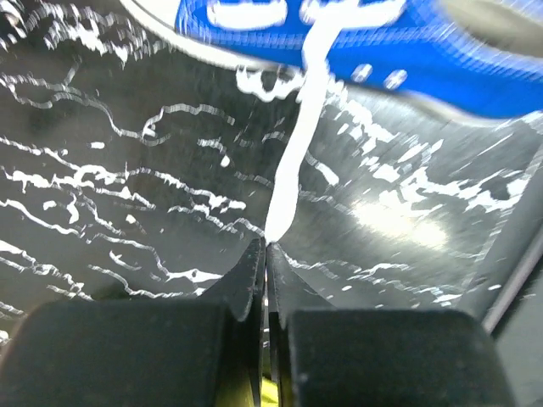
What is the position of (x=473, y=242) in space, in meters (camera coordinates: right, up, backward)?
(0.143, -0.026, -0.234)

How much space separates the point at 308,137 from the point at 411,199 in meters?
0.08

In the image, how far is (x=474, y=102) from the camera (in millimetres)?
166

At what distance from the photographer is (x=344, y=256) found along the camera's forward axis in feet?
0.81

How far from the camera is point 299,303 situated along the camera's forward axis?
0.263 ft

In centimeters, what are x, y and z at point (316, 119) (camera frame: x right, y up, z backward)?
(2.8, 5.7, -21.7)

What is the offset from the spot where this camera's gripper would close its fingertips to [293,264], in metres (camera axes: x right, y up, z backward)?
(0.018, -0.025, -0.105)

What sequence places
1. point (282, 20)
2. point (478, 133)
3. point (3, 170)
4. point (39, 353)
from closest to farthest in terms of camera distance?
point (39, 353) → point (282, 20) → point (478, 133) → point (3, 170)

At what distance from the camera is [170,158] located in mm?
236

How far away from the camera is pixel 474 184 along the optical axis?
8.68 inches

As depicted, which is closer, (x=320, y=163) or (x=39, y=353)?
(x=39, y=353)

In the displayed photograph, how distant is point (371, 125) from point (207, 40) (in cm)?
11.2

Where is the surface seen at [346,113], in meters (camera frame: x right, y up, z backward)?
(0.048, 0.061, -0.214)

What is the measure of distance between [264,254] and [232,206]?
0.400ft

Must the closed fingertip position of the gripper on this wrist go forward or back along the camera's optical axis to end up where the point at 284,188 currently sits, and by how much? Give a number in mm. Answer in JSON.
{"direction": "forward", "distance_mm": 87}

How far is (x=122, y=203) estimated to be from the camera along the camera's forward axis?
0.25 m

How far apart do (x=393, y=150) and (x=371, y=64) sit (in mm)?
73

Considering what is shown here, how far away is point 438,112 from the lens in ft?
0.63

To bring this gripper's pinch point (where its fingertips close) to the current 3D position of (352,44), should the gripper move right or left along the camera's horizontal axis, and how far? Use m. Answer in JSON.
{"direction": "right", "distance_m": 0.039}

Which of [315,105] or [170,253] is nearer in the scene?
[315,105]

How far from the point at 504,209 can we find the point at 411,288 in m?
0.09

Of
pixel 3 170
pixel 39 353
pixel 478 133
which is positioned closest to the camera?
pixel 39 353

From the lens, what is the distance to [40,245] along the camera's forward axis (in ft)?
0.90

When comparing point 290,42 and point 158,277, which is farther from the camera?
point 158,277

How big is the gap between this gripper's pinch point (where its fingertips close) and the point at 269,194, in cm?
9.2

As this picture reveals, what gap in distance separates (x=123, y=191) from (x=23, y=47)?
115 mm

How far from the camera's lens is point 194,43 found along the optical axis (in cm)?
18.6
